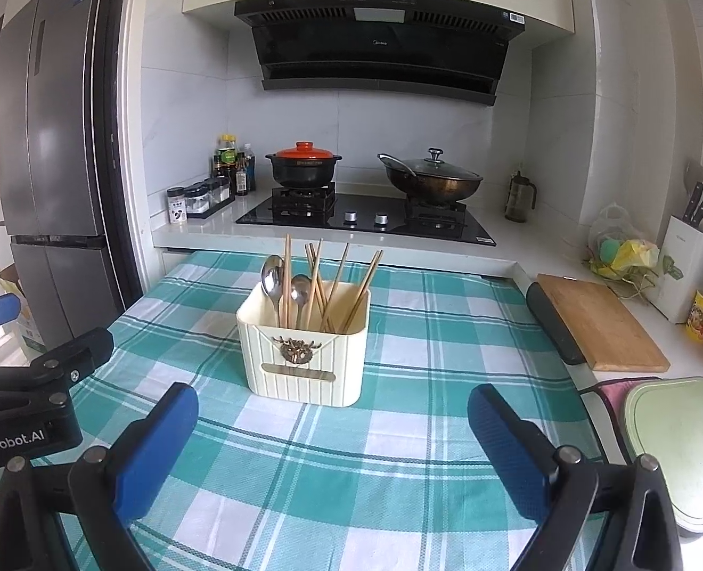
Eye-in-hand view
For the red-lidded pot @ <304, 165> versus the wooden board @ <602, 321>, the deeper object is the red-lidded pot.
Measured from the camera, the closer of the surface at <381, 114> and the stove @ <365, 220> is the stove @ <365, 220>.
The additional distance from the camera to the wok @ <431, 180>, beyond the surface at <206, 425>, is 50.4 cm.
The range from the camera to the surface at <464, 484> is 31.8 cm.
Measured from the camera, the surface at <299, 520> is 27.4 cm away.
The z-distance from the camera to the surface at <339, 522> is 27.6 cm.
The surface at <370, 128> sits 118.7 cm from the camera.
